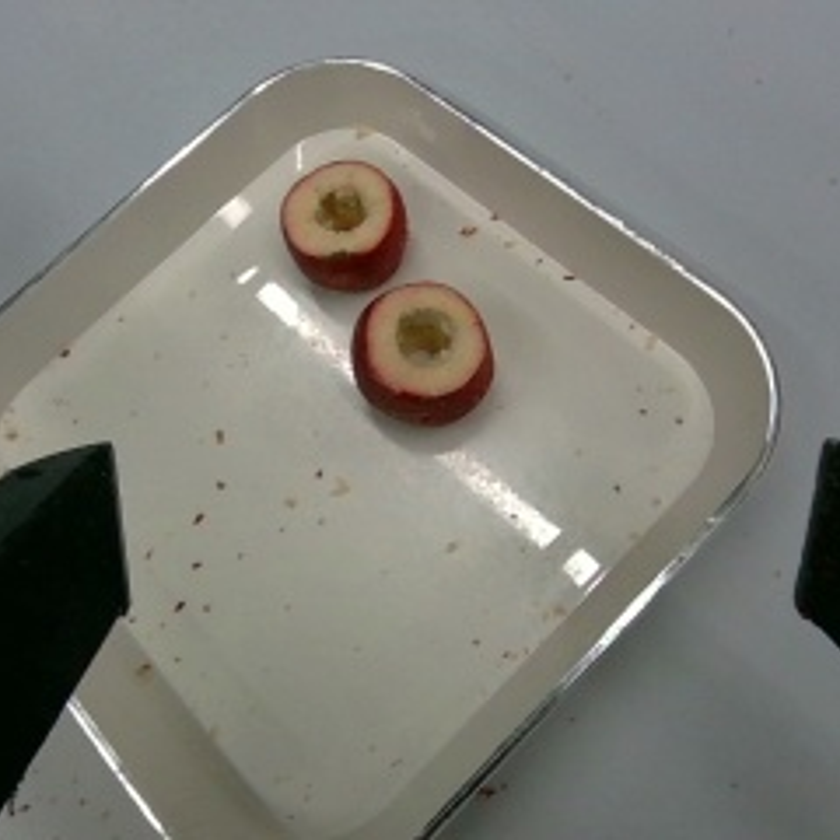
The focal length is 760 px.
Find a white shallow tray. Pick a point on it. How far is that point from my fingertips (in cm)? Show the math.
Where the fingertips would meet: at (450, 463), depth ≈ 11.2 cm
White shallow tray: at (393, 572), depth ≈ 16.3 cm
Forward = object depth − fingertip depth = 16.3 − 11.2 = 5.1 cm
Right of the fingertips ≈ -0.8 cm
Down from the fingertips ≈ 2.6 cm
Total distance = √(forward² + right² + down²) = √(5.1² + (-0.8)² + 2.6²) = 5.8 cm
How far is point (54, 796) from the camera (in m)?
0.162
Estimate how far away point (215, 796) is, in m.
0.152
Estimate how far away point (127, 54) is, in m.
0.232
